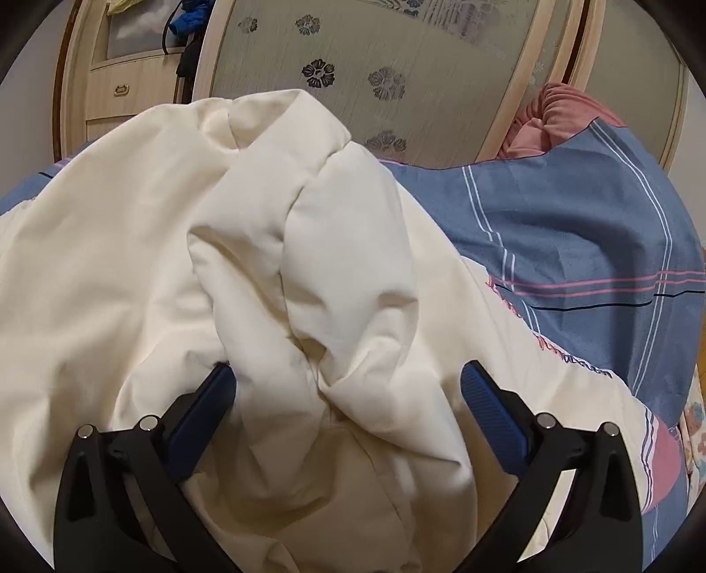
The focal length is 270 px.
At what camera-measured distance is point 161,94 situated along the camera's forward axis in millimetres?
487

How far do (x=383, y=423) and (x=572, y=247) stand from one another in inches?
14.56

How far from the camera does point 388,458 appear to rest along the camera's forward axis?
93mm

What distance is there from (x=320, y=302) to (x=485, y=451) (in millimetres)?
96

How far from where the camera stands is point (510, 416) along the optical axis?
67 mm

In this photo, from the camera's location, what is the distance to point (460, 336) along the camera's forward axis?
12.2 cm

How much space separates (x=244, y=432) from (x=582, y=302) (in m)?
0.399

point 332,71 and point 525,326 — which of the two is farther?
point 332,71

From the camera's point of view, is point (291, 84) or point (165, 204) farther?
point (291, 84)

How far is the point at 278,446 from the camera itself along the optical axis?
89mm

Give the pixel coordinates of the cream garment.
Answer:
[282, 246]

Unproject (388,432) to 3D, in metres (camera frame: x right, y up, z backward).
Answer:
(0.015, -0.054, -0.091)

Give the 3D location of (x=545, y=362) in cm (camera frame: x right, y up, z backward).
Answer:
(15.8, -5.9, -17.1)

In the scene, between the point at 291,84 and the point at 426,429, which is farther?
the point at 291,84

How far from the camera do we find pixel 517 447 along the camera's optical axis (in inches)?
2.27

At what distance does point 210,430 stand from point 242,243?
67 millimetres

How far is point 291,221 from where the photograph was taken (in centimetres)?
9.0

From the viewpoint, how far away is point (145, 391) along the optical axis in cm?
7.7
